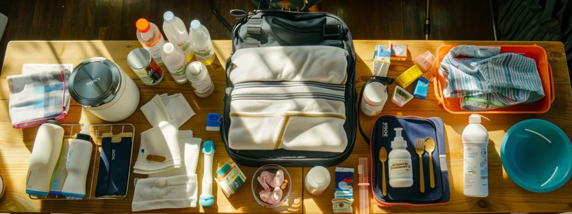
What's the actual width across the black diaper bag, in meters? 0.35
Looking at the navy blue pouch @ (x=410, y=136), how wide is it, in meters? 0.21
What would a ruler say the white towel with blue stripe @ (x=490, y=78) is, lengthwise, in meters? 0.29
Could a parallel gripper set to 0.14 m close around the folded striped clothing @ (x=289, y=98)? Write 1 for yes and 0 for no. 0
